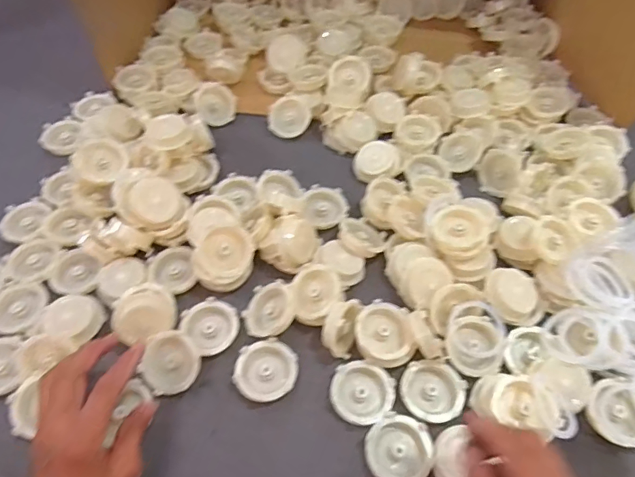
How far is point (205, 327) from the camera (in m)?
0.47
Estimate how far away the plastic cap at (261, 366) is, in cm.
44.9
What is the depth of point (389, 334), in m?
0.46
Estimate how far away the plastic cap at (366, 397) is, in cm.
43.9
